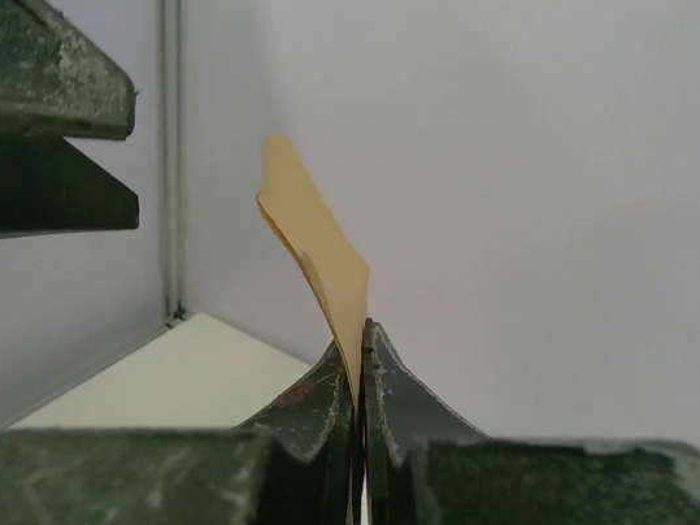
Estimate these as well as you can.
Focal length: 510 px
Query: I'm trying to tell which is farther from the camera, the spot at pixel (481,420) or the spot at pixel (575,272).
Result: the spot at pixel (481,420)
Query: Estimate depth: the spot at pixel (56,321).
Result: ~29.6 inches
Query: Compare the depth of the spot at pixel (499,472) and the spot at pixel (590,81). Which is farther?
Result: the spot at pixel (590,81)
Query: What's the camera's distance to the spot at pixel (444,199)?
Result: ~25.4 inches
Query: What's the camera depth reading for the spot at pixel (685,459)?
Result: ~1.3 inches
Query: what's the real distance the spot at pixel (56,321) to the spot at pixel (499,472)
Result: ~33.2 inches
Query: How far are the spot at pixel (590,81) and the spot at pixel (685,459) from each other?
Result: ~22.7 inches
